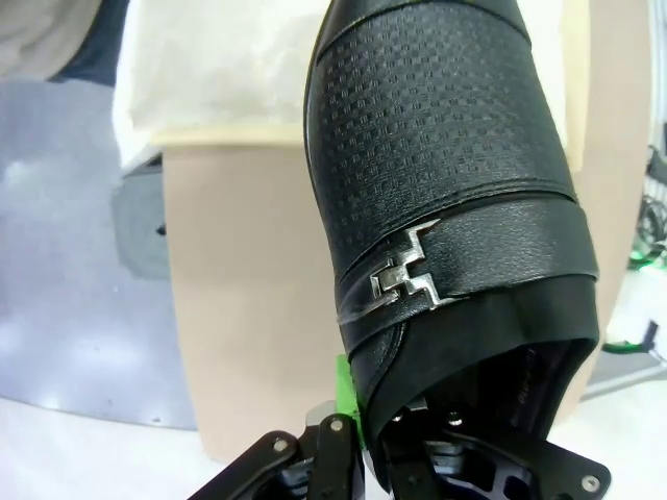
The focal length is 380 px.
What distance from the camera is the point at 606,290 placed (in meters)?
0.449

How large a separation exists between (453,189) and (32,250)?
1606mm

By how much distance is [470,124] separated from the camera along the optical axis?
9.8 centimetres

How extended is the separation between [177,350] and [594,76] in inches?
58.28

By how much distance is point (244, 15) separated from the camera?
9.54 inches

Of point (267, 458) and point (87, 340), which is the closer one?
point (267, 458)

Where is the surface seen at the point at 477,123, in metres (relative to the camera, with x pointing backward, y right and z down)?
(-0.098, 0.039, -0.042)

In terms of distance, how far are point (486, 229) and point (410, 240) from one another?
0.021m

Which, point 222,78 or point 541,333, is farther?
point 222,78

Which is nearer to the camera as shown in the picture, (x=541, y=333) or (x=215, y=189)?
(x=541, y=333)

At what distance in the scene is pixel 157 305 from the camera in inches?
50.16

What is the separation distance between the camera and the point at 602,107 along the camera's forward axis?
35.3 cm

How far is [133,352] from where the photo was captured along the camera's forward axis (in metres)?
1.333

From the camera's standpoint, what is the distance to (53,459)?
58.57 inches

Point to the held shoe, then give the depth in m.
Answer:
[448,178], 0.098 m

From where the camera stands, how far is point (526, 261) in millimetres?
90

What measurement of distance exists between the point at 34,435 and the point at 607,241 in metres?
2.443

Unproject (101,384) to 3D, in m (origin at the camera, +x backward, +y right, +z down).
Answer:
(-1.372, -1.055, 0.503)
